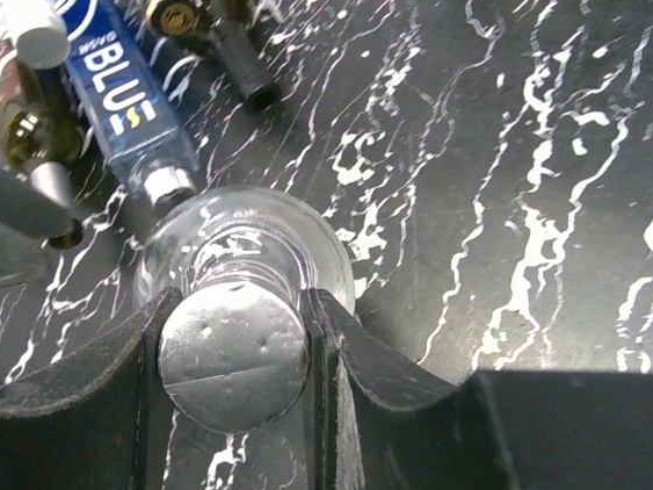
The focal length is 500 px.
Of the two, the spot at (x=124, y=168) and the spot at (x=282, y=400), which is closest to the camera? the spot at (x=282, y=400)
Which is further off, the spot at (x=23, y=308) or the spot at (x=574, y=135)? the spot at (x=23, y=308)
Judging by depth only, is the spot at (x=167, y=470) nearer to the viewer than the spot at (x=13, y=98)? Return a boolean. true
The spot at (x=305, y=302) is how far from the camera (inches)? roughly 5.1 in
